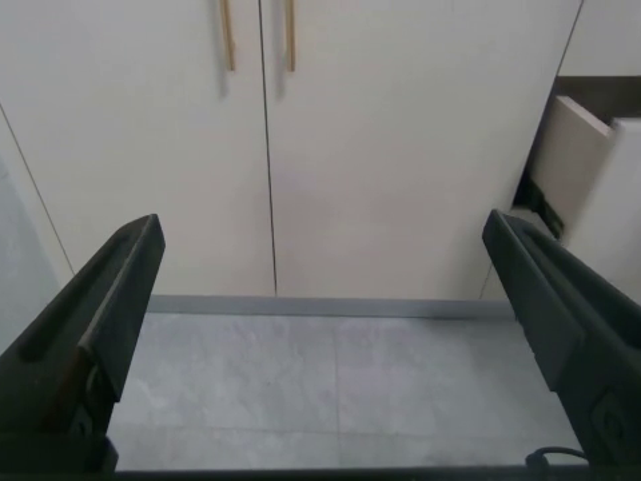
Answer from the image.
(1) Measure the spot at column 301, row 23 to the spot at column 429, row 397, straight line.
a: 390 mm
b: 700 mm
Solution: b: 700 mm
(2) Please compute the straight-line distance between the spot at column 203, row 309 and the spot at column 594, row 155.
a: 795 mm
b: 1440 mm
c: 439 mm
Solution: a: 795 mm
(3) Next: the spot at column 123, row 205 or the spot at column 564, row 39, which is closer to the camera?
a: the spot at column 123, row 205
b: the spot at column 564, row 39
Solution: b: the spot at column 564, row 39
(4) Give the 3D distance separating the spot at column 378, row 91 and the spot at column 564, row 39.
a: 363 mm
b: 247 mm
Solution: b: 247 mm
